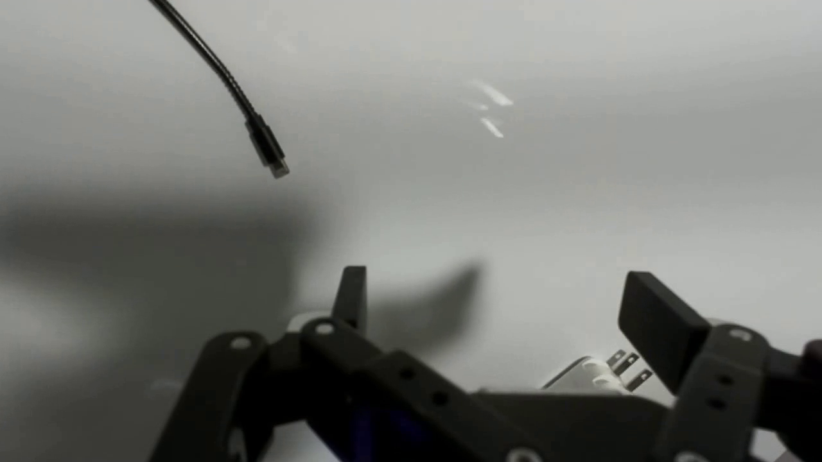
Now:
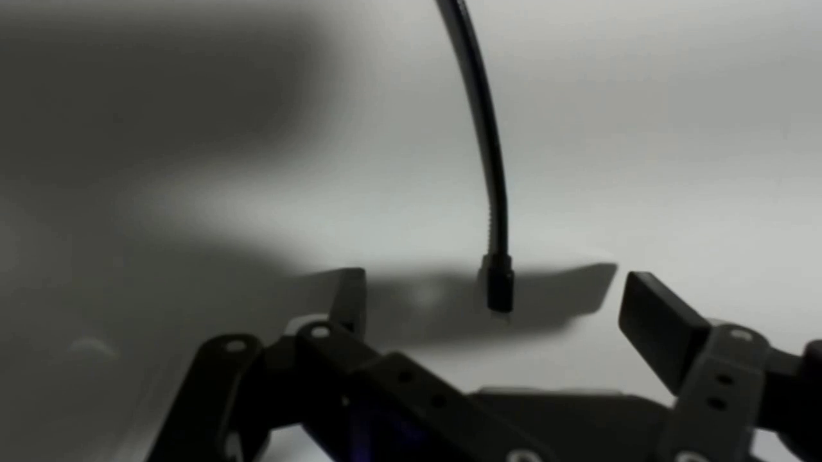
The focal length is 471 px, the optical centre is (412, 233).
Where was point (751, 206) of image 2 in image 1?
out of view
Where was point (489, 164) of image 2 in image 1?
[189, 38]
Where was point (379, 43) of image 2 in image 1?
out of view
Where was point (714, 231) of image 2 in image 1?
[421, 26]
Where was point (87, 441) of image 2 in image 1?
[44, 372]
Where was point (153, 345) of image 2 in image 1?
[42, 277]
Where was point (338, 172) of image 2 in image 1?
[83, 88]
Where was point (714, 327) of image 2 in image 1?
on the gripper
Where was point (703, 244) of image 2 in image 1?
[420, 42]
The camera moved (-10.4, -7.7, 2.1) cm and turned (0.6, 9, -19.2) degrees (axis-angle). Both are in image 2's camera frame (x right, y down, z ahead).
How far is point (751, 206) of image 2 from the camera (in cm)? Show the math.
Match in image 1: out of view, so can't triangulate
Estimated depth ≈ 16.1 cm
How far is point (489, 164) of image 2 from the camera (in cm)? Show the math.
Match in image 1: (189, 38)
Lens distortion: small
Without the rotation = (189, 38) rotated by (-0.6, -9, 19.2) degrees = (179, -51)
Disparity in x = 179 - 489 = -310 px
Pixels from centre = 179 - 412 = -233 px
Depth = (focal length * move right - pixels from centre * move ahead) / disparity = (471 * (-10.4) - (-233) * 2.1) / (-310) = (-4898.4 - (-489.3)) / (-310) = -4409.1 / (-310) = 14.2 cm
